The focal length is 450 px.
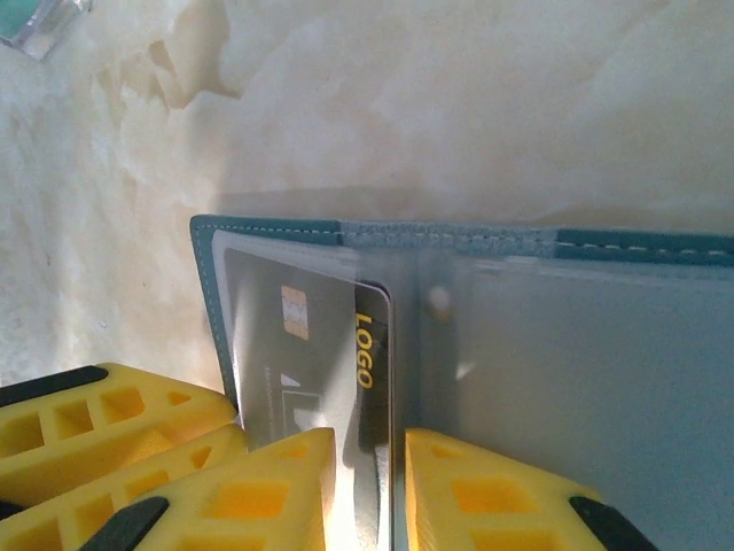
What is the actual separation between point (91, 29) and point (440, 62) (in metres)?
0.141

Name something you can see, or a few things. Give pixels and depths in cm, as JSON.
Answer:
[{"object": "dark grey card", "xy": [298, 367], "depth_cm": 10.0}]

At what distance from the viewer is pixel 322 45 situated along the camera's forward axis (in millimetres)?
100

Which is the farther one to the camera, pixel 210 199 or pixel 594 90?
pixel 210 199

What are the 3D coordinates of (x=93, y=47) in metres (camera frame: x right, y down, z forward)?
(-0.098, -0.083, 0.159)

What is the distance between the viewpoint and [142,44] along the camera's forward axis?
0.141 meters

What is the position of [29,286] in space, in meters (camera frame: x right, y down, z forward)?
(-0.190, 0.003, 0.251)

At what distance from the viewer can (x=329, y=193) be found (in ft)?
0.350

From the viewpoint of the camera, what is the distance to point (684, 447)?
0.065 metres

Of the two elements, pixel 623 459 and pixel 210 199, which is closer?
pixel 623 459

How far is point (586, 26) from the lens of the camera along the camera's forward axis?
69 millimetres

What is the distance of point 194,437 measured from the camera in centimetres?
12.4

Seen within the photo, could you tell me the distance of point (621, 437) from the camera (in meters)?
0.070

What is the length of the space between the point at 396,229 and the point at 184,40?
0.089 metres

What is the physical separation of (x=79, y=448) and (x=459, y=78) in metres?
0.118

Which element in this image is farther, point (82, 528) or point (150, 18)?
point (150, 18)

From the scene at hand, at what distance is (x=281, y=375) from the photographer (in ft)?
0.346

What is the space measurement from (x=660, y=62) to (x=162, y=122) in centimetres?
13.4
